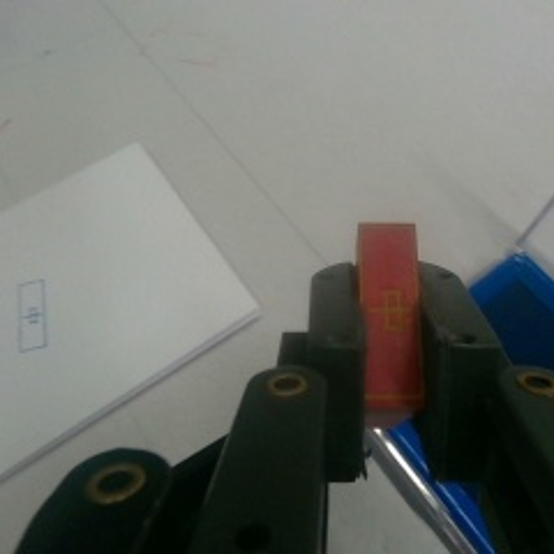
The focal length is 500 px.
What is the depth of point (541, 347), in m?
0.171
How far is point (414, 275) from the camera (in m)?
0.095
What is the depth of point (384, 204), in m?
0.220
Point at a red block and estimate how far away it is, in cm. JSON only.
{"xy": [386, 238], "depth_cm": 10.0}
